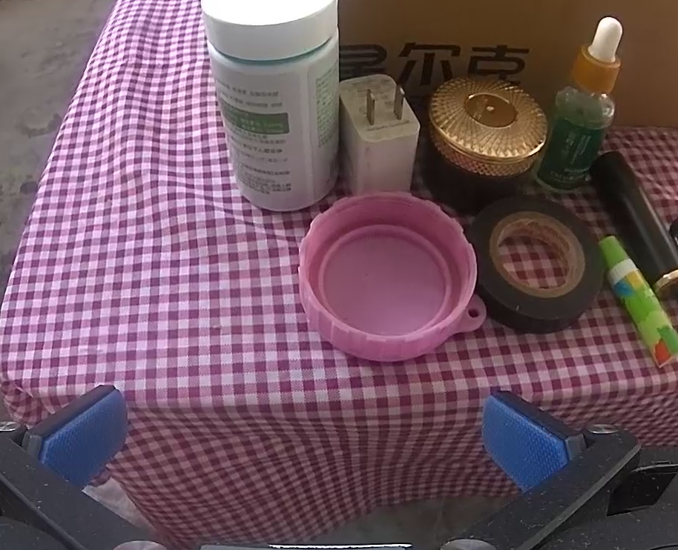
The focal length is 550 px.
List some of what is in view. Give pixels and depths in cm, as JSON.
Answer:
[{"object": "white plug adapter", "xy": [376, 135], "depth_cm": 22.5}, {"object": "white-lidded plastic bottle", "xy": [270, 87], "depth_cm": 19.3}, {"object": "pink round plastic lid", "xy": [385, 276], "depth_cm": 23.7}]

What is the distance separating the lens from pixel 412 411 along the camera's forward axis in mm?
213

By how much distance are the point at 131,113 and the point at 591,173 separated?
0.822ft

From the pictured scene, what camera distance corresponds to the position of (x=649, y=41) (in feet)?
0.775

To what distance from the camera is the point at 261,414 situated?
0.698 ft

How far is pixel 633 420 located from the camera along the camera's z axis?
0.745ft

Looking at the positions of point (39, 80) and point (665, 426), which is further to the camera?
point (39, 80)

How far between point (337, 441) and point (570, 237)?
0.449 feet

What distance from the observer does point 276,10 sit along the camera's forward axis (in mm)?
176

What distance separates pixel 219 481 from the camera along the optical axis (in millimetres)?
267

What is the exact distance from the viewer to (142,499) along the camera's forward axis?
28.0cm

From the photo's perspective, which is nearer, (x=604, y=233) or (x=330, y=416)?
(x=330, y=416)

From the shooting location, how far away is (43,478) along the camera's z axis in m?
0.074

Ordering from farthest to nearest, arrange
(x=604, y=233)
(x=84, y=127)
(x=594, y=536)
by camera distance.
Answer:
(x=84, y=127)
(x=604, y=233)
(x=594, y=536)

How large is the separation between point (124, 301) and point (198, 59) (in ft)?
0.560

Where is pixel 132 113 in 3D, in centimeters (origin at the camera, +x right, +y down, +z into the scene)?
(-11.5, -9.1, 28.9)

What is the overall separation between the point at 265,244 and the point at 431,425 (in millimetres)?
107

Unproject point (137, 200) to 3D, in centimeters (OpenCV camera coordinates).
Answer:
(-10.0, -3.7, 26.3)
